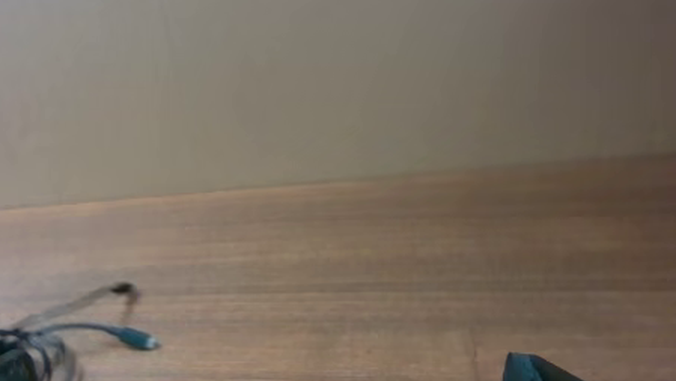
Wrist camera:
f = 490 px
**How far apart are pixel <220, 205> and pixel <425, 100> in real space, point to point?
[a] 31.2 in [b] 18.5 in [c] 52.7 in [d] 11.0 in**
d

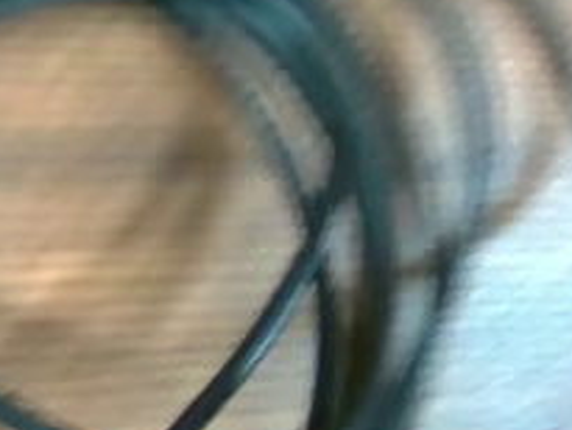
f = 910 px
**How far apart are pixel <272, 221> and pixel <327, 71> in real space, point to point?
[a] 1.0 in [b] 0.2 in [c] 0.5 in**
a

